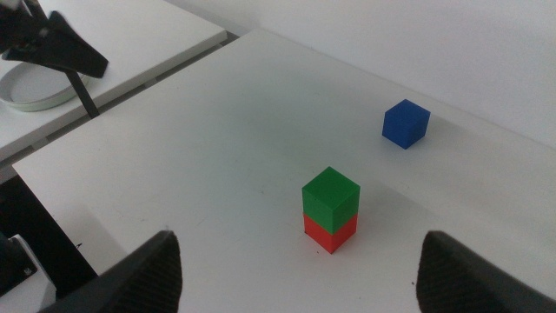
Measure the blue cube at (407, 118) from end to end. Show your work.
Physical size ≈ 7.0 cm
Edges: (394, 143), (415, 104)
Size in pixels = sqrt((415 - 394)^2 + (143 - 104)^2) = 44 px
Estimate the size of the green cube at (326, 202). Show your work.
Physical size ≈ 6.8 cm
Edges: (311, 218), (349, 180)
Size in pixels = sqrt((349 - 311)^2 + (218 - 180)^2) = 54 px
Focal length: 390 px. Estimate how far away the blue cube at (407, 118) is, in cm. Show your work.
Depth = focal length * physical size / size in pixels = 390 * 7.0 / 44 = 62.0 cm
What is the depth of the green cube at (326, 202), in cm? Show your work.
Depth = focal length * physical size / size in pixels = 390 * 6.8 / 54 = 49.1 cm
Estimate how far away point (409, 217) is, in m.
0.544
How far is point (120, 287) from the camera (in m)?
0.083
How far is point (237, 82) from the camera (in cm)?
80.8
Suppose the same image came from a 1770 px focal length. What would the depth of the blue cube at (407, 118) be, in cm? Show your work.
Depth = focal length * physical size / size in pixels = 1770 * 7.0 / 44 = 281.6 cm
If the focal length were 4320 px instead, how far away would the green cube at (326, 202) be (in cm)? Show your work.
Depth = focal length * physical size / size in pixels = 4320 * 6.8 / 54 = 544.0 cm
